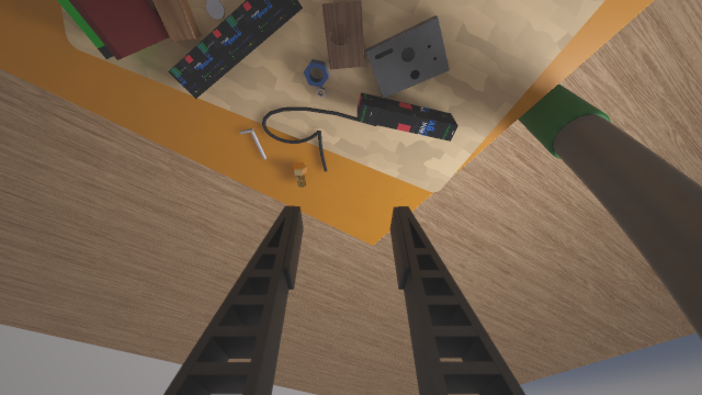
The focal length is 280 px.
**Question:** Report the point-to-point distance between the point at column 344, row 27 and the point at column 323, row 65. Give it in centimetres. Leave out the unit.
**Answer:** 6

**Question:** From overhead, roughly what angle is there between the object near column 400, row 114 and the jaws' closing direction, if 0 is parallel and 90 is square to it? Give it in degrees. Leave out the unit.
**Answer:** 12

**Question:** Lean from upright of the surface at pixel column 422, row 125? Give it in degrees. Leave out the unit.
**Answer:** 89

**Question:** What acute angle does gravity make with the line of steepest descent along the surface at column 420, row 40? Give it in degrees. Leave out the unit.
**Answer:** 90

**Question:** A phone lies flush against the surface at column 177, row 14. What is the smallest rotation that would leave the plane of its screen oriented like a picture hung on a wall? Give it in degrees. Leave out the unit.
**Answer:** 90

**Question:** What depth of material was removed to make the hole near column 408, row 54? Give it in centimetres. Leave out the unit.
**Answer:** 1

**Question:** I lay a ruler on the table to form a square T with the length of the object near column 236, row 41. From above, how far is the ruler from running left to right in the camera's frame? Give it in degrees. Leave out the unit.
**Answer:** 55

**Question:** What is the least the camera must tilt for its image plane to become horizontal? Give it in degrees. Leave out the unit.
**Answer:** 41

